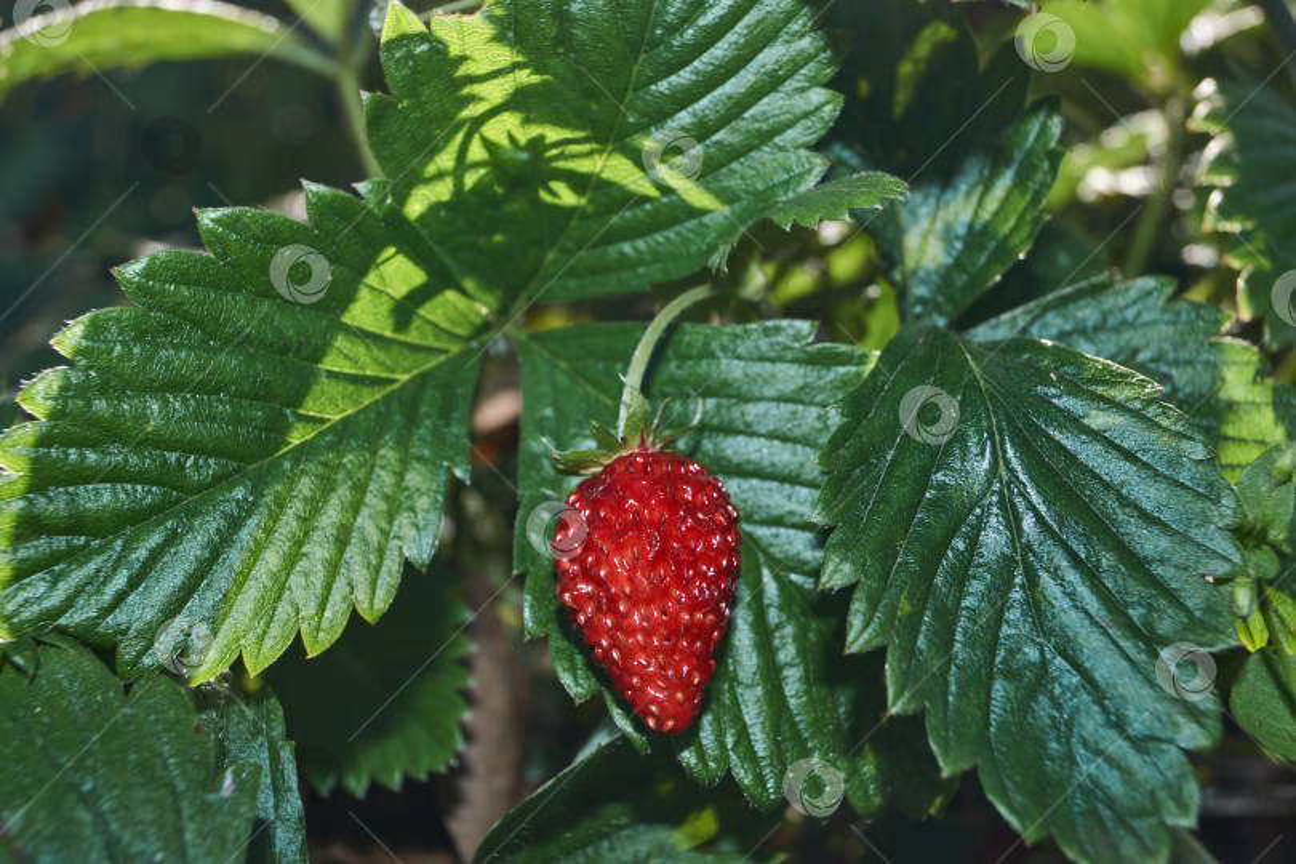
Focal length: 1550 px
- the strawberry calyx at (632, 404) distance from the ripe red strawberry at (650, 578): 0.013 m
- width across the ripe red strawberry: 0.011 m
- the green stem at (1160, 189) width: 0.002 m
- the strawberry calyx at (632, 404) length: 0.015 m
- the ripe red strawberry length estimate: 0.018 m
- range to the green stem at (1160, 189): 0.145 m
